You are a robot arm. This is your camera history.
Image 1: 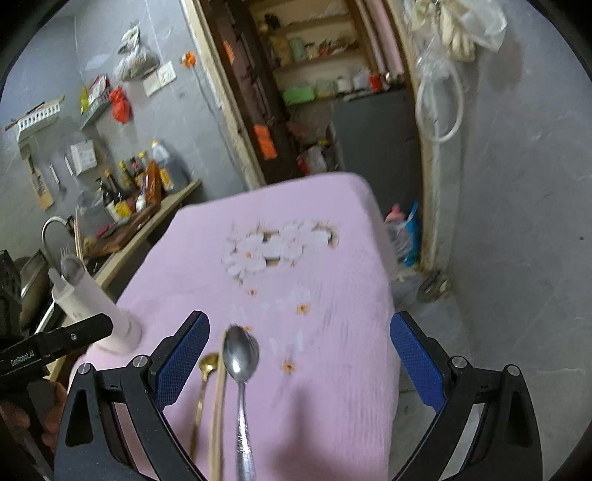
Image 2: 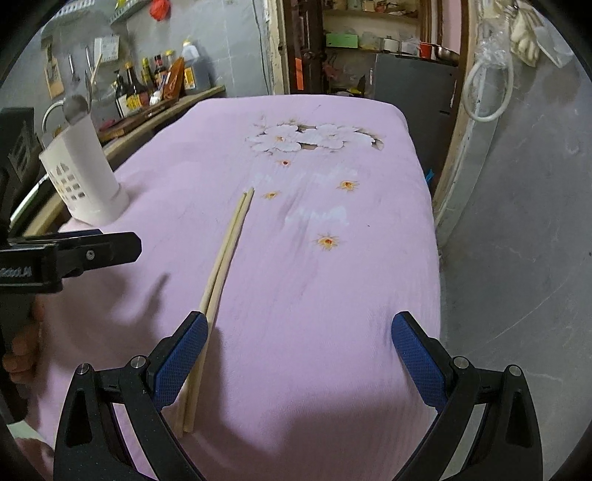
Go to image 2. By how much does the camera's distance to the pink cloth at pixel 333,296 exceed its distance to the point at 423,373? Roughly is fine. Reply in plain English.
The offset in depth of the pink cloth at pixel 333,296 relative to the point at 423,373 is 58 millimetres.
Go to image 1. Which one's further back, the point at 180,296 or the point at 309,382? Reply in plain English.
Out of the point at 180,296 and the point at 309,382, the one further from the camera is the point at 180,296.
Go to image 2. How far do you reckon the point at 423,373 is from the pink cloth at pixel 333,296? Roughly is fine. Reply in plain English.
The direct distance between the point at 423,373 and the pink cloth at pixel 333,296 works out to 69 millimetres.
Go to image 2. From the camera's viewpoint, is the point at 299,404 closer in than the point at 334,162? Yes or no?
Yes
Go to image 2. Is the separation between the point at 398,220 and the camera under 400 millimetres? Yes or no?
Yes
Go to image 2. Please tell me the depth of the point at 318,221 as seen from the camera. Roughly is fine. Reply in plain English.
Measured from the camera, the point at 318,221 is 169 millimetres away.
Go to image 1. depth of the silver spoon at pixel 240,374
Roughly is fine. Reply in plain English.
From where the picture was taken, the silver spoon at pixel 240,374 is about 184 millimetres away.
